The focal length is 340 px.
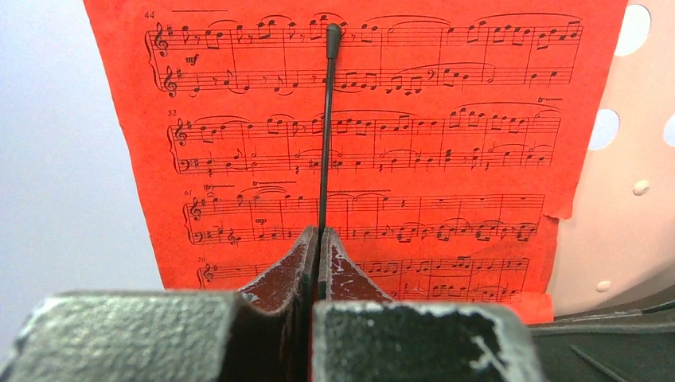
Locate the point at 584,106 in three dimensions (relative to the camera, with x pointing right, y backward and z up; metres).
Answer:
(0.115, -0.157, 0.040)

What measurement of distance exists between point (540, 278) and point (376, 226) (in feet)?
0.334

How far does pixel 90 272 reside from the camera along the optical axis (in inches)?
8.01

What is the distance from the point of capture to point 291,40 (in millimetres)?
144

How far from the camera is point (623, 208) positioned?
0.597ft

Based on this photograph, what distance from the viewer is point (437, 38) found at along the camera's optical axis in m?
0.144

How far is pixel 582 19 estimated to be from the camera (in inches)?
5.62

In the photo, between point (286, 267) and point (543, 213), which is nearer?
point (286, 267)

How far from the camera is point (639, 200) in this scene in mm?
181

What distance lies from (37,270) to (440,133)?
0.799 feet

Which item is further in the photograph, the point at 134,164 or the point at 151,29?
the point at 134,164

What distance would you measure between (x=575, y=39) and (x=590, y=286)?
5.65 inches

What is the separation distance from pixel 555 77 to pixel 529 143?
3.1cm

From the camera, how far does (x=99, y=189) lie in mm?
181

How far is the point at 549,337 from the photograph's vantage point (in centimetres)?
17.3

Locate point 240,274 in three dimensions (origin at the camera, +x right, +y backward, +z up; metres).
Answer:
(-0.053, -0.188, -0.044)

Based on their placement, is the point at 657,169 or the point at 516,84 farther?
the point at 657,169
